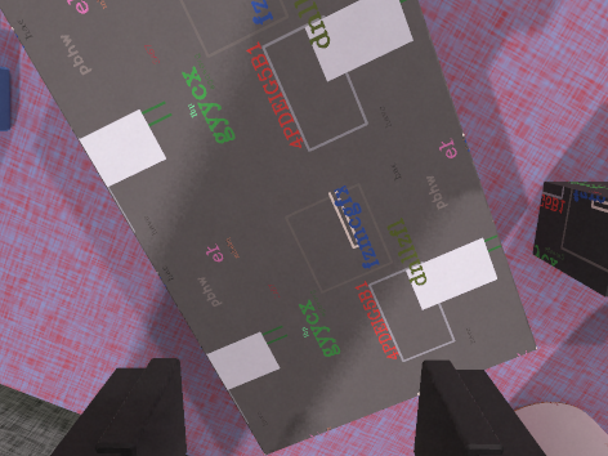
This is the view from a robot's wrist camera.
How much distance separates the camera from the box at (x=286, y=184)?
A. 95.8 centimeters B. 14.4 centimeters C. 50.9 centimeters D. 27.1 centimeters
B.
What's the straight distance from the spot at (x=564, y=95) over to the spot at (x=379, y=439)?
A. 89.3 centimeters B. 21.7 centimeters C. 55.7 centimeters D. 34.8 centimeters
B.
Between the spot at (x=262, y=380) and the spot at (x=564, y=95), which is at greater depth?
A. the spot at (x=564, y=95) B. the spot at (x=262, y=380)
A.
